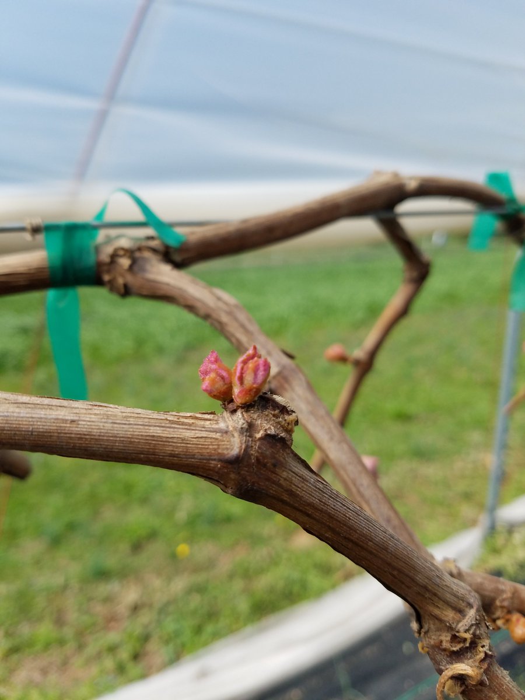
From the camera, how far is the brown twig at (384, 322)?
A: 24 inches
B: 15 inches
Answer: B
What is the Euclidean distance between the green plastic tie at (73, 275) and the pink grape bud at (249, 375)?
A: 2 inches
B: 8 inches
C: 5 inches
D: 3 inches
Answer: C
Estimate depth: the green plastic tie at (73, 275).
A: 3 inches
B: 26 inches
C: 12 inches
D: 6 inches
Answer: C
